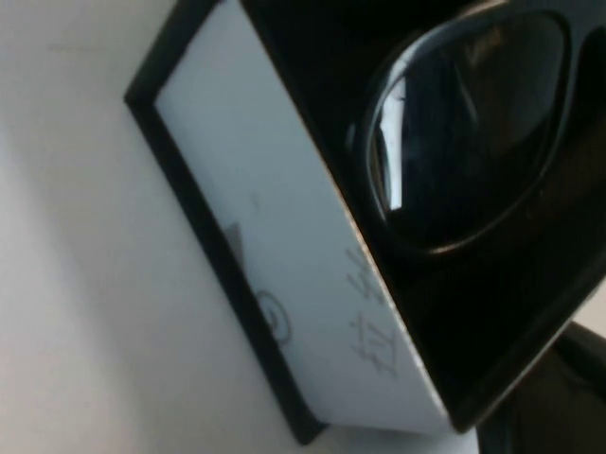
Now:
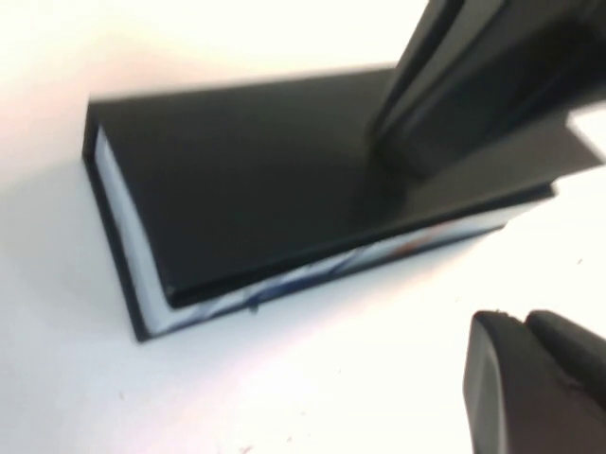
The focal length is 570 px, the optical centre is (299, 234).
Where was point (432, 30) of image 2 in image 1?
out of view
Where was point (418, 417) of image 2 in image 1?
out of view
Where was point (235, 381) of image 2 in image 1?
out of view
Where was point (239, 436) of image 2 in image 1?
out of view
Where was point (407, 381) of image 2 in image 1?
out of view
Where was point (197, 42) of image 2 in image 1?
out of view
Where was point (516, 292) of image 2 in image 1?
out of view
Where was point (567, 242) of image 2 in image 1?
out of view
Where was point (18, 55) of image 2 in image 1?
out of view
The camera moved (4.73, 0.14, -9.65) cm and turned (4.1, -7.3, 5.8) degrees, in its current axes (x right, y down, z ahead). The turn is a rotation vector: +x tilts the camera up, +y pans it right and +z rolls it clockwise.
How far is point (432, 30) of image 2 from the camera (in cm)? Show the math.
In image 1: out of view, so can't triangulate
Depth ≈ 12.9 cm
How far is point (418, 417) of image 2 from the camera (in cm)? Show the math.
In image 1: out of view, so can't triangulate
Depth ≈ 20.6 cm
